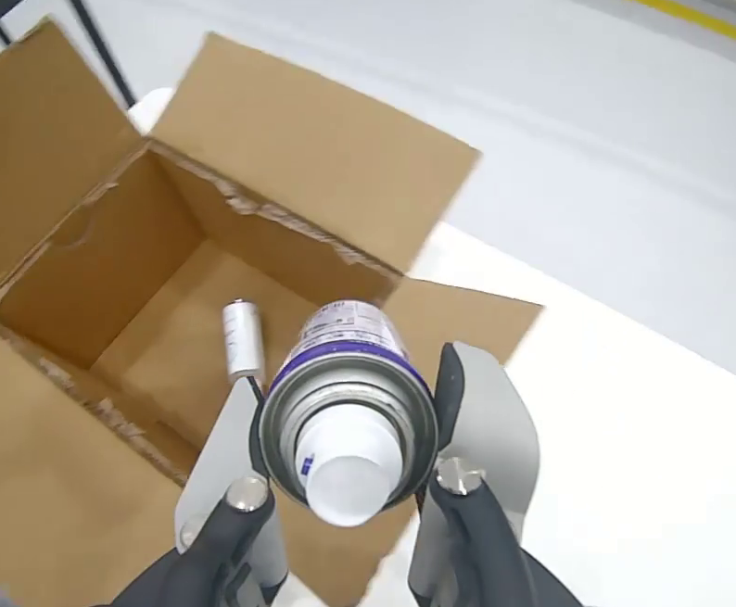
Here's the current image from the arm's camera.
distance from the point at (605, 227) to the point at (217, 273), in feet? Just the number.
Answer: 3.8
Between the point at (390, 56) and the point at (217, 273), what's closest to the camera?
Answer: point at (217, 273)
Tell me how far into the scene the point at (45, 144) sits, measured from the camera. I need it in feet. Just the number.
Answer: 1.3
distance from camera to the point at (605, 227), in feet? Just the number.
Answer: 4.3
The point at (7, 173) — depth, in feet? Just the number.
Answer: 1.2
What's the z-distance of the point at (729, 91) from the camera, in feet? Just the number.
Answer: 5.2
